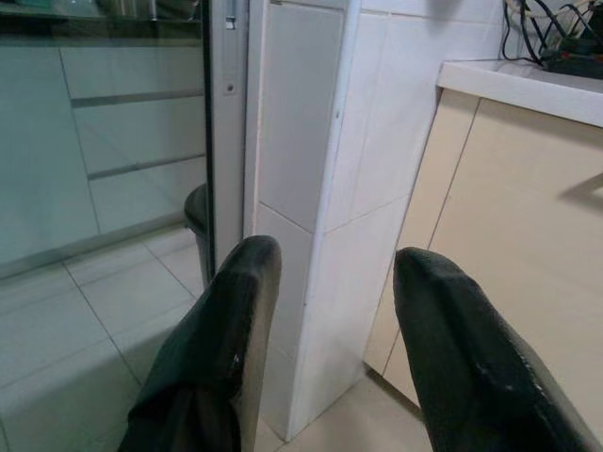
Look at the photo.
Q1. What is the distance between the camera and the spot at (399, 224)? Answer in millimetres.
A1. Somewhere near 708mm.

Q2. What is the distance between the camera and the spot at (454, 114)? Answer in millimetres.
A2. Somewhere near 585mm.

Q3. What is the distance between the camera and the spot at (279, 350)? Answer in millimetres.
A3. Somewhere near 733mm.

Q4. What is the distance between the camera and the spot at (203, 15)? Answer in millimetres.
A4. Somewhere near 455mm.

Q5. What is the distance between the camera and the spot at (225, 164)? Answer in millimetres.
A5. Somewhere near 566mm.

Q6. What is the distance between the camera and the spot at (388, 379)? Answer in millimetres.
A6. Somewhere near 893mm.

